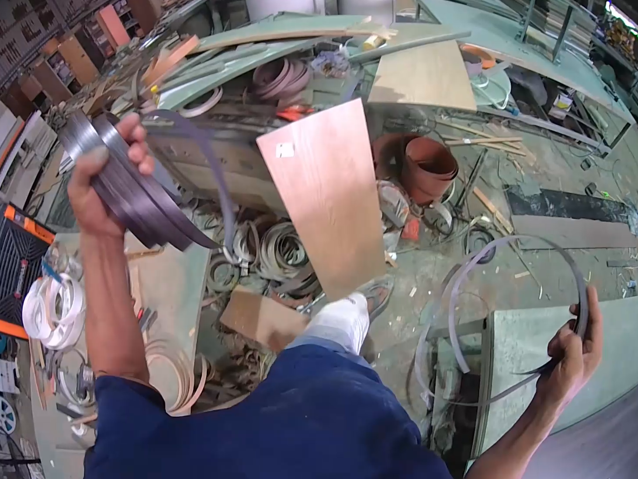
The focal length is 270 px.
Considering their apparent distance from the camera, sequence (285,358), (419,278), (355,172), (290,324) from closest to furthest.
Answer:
(285,358) < (355,172) < (290,324) < (419,278)

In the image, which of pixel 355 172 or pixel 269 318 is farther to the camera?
pixel 269 318

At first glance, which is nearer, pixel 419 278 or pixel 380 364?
pixel 380 364

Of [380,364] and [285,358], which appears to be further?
[380,364]

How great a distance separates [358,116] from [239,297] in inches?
41.83

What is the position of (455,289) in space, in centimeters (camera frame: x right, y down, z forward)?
(38.9, 13.8, 69.1)

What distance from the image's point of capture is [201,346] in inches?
53.03

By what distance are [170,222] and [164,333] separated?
0.614m

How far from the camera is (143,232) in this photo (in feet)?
0.978

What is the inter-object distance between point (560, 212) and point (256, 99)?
2100 mm

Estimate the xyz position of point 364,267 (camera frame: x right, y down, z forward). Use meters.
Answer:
(0.221, 0.135, 1.294)

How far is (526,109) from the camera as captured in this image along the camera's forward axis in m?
1.616

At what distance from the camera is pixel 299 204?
0.929 meters

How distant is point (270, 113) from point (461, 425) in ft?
4.675

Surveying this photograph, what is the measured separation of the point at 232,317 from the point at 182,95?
108.2cm

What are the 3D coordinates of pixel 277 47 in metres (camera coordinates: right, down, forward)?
(-0.120, -0.581, 0.660)

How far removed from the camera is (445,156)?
1.312 meters

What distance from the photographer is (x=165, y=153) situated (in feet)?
4.007

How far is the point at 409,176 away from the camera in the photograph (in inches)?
60.57

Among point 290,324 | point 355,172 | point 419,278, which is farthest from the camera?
point 419,278

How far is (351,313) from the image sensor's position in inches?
28.73

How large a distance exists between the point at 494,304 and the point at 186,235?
159.7cm

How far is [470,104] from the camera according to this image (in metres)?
0.662
